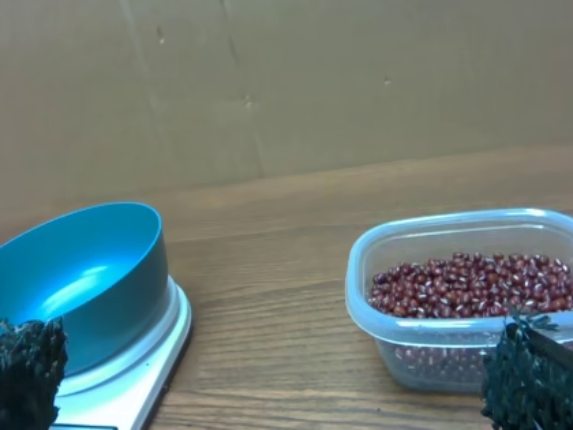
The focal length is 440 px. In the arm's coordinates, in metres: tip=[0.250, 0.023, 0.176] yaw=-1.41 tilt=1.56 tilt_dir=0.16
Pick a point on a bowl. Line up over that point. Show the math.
Bowl: pixel (55, 285)
Where the gripper would land: below the picture
Offset right in the picture ≈ -0.245 m
Offset up in the picture ≈ 0.253 m
Picture right, in the arm's axes = (cos(yaw), sin(yaw)) = (cos(-1.41), sin(-1.41)) = (0.160, -0.987)
Picture up, in the arm's axes = (-sin(yaw), cos(yaw)) = (0.987, 0.160)
Move = offset right · picture right + offset up · picture up = -0.245 · (0.160, -0.987) + 0.253 · (0.987, 0.160) = (0.211, 0.282) m
New position = tip + move = (0.250, 0.023) + (0.211, 0.282) = (0.461, 0.305) m
Distance to move = √(0.211² + 0.282²) = 0.352 m
Lined up already (within 0.02 m)? 0.352 ≥ 0.02, so no
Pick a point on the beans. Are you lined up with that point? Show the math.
Beans: pixel (480, 284)
Where the gripper would land: below the picture
Offset right in the picture ≈ 0.107 m
Offset up in the picture ≈ 0.171 m
Picture right, in the arm's axes = (cos(yaw), sin(yaw)) = (cos(-1.41), sin(-1.41)) = (0.160, -0.987)
Picture up, in the arm's axes = (-sin(yaw), cos(yaw)) = (0.987, 0.160)
Move = offset right · picture right + offset up · picture up = 0.107 · (0.160, -0.987) + 0.171 · (0.987, 0.160) = (0.186, -0.078) m
New position = tip + move = (0.250, 0.023) + (0.186, -0.078) = (0.436, -0.055) m
Distance to move = √(0.186² + (-0.078)²) = 0.202 m
Lined up (within 0.02 m)? 0.202 ≥ 0.02, so no
